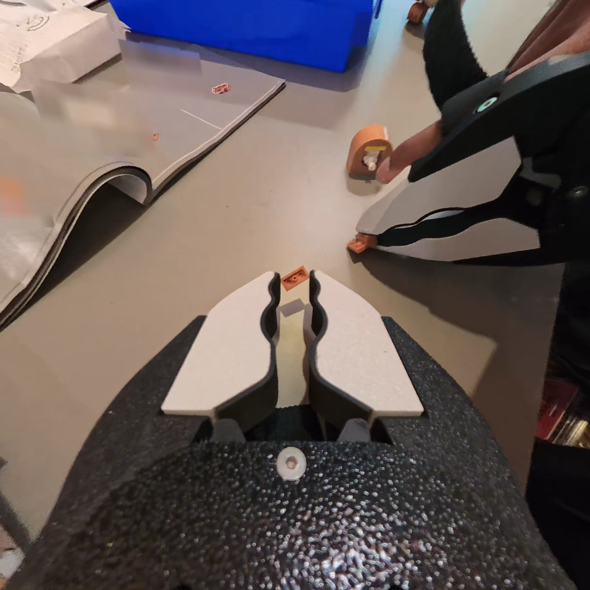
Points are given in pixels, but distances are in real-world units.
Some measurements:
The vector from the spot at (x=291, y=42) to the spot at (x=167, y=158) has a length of 0.185 meters.
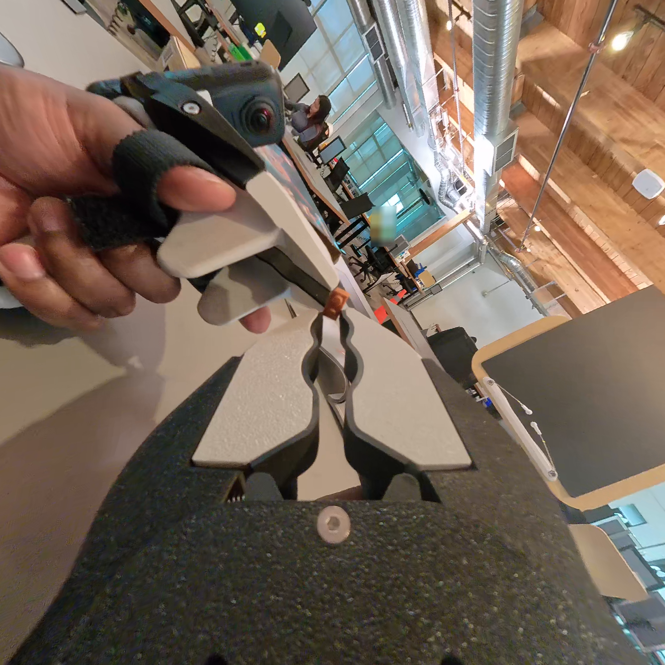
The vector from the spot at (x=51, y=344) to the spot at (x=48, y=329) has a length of 0.009 meters.
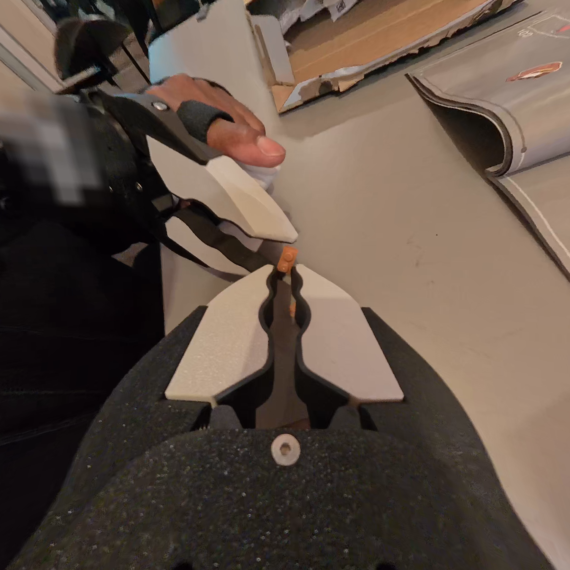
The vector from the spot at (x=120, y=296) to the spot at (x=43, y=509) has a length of 0.170 meters.
